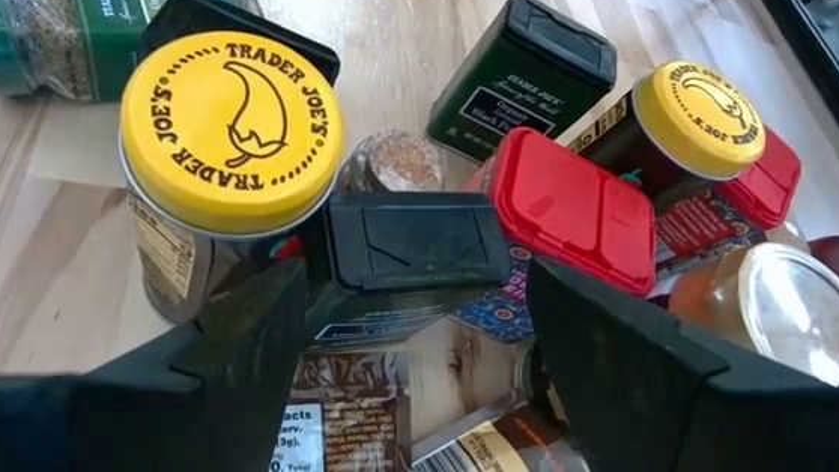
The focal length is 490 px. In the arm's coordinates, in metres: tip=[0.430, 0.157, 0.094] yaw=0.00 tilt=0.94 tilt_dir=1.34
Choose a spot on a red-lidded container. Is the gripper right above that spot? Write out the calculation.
Red-lidded container: at (719, 221)
Where the gripper would land: (330, 371)
Gap right in the picture ≈ 0.166 m
Gap up in the picture ≈ 0.065 m
Picture right, in the arm's axes = (cos(yaw), sin(yaw)) = (cos(0.00), sin(0.00)) = (1.000, 0.000)
Picture up, in the arm's axes = (-sin(yaw), cos(yaw)) = (0.000, 1.000)
Move = gap right × picture right + gap up × picture up = 0.166 × (1.000, 0.000) + 0.065 × (0.000, 1.000) = (0.166, 0.065) m
New position = tip + move = (0.430, 0.157) + (0.166, 0.065) = (0.596, 0.222) m
Length of the move = √(0.166² + 0.065²) = 0.178 m
Lined up (within 0.02 m)? 0.178 ≥ 0.02, so no
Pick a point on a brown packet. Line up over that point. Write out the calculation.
Brown packet: at (345, 426)
Where the gripper would land: (330, 371)
Gap right in the picture ≈ 0.006 m
Gap up in the picture ≈ -0.020 m
Picture right, in the arm's axes = (cos(yaw), sin(yaw)) = (cos(0.00), sin(0.00)) = (1.000, 0.000)
Picture up, in the arm's axes = (-sin(yaw), cos(yaw)) = (0.000, 1.000)
Move = gap right × picture right + gap up × picture up = 0.006 × (1.000, 0.000) + (-0.020) × (0.000, 1.000) = (0.006, -0.020) m
New position = tip + move = (0.430, 0.157) + (0.006, -0.020) = (0.436, 0.137) m
Length of the move = √(0.006² + (-0.020)²) = 0.021 m
Lined up already (within 0.02 m)? 0.021 ≥ 0.02, so no
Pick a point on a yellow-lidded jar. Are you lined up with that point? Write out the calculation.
Yellow-lidded jar: at (232, 127)
Where the gripper would land: (330, 371)
Gap right in the picture ≈ -0.046 m
Gap up in the picture ≈ 0.027 m
Picture right, in the arm's axes = (cos(yaw), sin(yaw)) = (cos(0.00), sin(0.00)) = (1.000, 0.000)
Picture up, in the arm's axes = (-sin(yaw), cos(yaw)) = (0.000, 1.000)
Move = gap right × picture right + gap up × picture up = -0.046 × (1.000, 0.000) + 0.027 × (0.000, 1.000) = (-0.046, 0.027) m
New position = tip + move = (0.430, 0.157) + (-0.046, 0.027) = (0.384, 0.184) m
Length of the move = √((-0.046)² + 0.027²) = 0.053 m
Lined up (within 0.02 m)? 0.053 ≥ 0.02, so no
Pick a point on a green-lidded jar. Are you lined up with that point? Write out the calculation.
Green-lidded jar: at (54, 26)
Where the gripper would land: (330, 371)
Gap right in the picture ≈ -0.119 m
Gap up in the picture ≈ 0.105 m
Picture right, in the arm's axes = (cos(yaw), sin(yaw)) = (cos(0.00), sin(0.00)) = (1.000, 0.000)
Picture up, in the arm's axes = (-sin(yaw), cos(yaw)) = (0.000, 1.000)
Move = gap right × picture right + gap up × picture up = -0.119 × (1.000, 0.000) + 0.105 × (0.000, 1.000) = (-0.119, 0.105) m
New position = tip + move = (0.430, 0.157) + (-0.119, 0.105) = (0.311, 0.262) m
Length of the move = √((-0.119)² + 0.105²) = 0.159 m
Lined up (within 0.02 m)? 0.159 ≥ 0.02, so no
